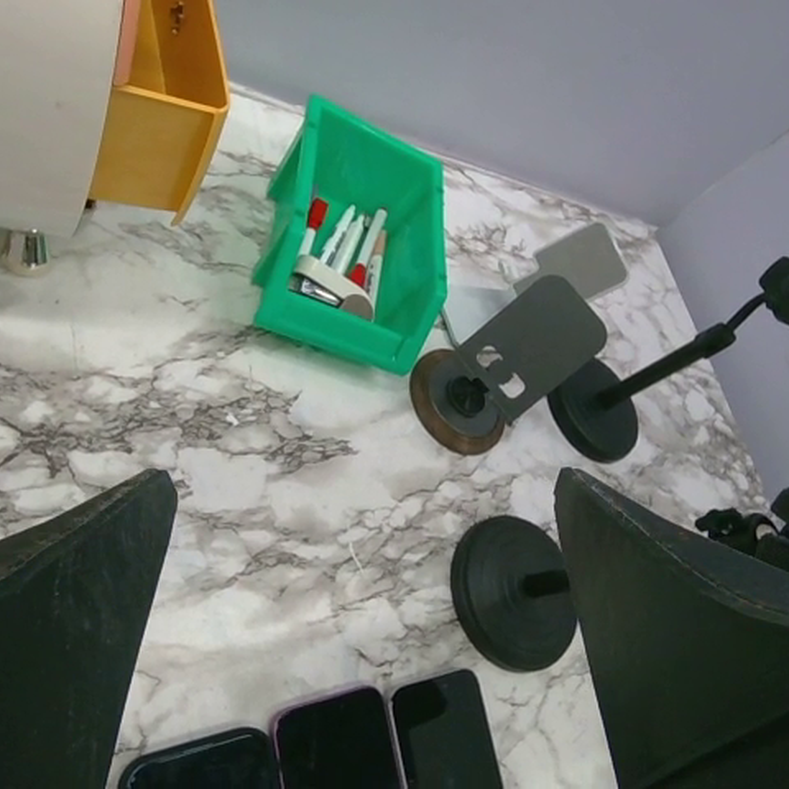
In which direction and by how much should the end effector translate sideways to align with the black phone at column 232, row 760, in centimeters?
7.4 to the left
